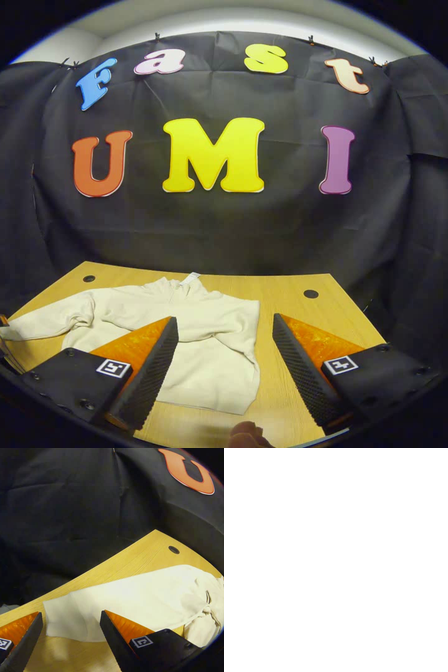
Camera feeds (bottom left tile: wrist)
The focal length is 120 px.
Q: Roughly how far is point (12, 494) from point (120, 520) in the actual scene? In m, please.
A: The estimated distance from point (120, 520) to point (12, 494) is 0.583m.
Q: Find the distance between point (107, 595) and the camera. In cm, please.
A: Point (107, 595) has a depth from the camera of 21.9cm.
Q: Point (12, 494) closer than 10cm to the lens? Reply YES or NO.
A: NO.
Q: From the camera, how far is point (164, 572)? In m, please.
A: Point (164, 572) lies at roughly 0.319m from the camera.
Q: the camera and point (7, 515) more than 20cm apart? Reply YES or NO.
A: YES.
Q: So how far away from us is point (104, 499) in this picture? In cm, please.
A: The distance from the camera to point (104, 499) is 53.3cm.
